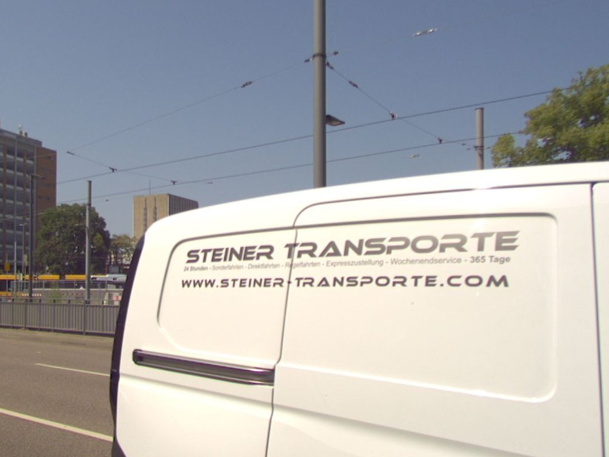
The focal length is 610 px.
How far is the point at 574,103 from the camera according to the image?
1.79 metres

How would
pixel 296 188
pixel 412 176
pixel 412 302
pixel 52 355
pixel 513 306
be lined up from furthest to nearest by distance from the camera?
1. pixel 52 355
2. pixel 296 188
3. pixel 412 176
4. pixel 412 302
5. pixel 513 306

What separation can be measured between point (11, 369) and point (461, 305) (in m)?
10.4

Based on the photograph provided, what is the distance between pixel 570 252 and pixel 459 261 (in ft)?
0.90

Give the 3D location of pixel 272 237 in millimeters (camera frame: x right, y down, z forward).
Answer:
(-112, 31, 2115)

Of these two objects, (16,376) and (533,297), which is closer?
(533,297)

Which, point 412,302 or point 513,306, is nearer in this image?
point 513,306

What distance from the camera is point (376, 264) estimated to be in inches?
74.3

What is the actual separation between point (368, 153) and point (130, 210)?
1.05m

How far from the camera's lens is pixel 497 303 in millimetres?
1675

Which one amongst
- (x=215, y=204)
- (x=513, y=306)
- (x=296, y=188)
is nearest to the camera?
(x=513, y=306)

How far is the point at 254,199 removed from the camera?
2.32 m

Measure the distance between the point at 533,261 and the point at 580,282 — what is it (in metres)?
0.12

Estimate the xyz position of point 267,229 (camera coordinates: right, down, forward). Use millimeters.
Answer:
(-138, 5, 2246)

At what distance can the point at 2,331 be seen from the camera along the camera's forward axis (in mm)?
17173

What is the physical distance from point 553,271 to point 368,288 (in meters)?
0.48

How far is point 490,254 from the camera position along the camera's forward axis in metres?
1.77

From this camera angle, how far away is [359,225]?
201cm

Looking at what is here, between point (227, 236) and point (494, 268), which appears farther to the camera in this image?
point (227, 236)

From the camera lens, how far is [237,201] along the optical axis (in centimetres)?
237

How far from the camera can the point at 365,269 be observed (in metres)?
1.88

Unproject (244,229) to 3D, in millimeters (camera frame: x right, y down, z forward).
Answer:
(-231, 0, 2322)

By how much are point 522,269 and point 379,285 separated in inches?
16.2
